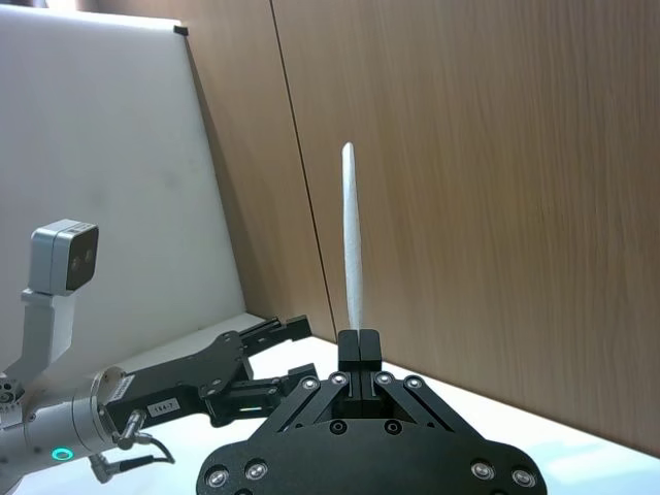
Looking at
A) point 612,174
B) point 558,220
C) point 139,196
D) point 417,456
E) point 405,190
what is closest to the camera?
point 417,456

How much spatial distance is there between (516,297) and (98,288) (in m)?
0.740

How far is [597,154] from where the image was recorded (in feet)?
1.104

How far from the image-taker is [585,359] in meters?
0.395

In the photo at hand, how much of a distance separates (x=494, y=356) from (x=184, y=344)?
64.7 centimetres

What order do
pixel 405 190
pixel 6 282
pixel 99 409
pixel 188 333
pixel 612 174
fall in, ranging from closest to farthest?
pixel 99 409, pixel 612 174, pixel 405 190, pixel 6 282, pixel 188 333

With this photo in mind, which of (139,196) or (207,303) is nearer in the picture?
(139,196)

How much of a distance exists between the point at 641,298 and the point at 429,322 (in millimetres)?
251

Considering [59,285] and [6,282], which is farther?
[6,282]

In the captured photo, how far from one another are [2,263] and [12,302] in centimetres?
7.0

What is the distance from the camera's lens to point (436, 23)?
0.415 meters

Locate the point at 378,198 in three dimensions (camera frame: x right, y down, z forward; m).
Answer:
(0.064, -0.067, 0.554)

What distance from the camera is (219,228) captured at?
943 millimetres

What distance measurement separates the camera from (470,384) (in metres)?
0.519

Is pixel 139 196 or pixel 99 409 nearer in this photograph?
pixel 99 409

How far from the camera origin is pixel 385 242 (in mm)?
570

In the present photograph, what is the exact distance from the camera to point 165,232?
86.0cm

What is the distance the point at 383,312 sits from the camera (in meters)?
0.617

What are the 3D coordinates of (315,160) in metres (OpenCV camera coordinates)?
(-0.027, -0.137, 0.640)

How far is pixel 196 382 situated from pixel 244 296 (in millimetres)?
736

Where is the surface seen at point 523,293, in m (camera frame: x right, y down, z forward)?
(0.202, 0.049, 0.427)

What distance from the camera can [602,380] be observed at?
1.271 ft

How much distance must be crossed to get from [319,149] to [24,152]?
0.512 m
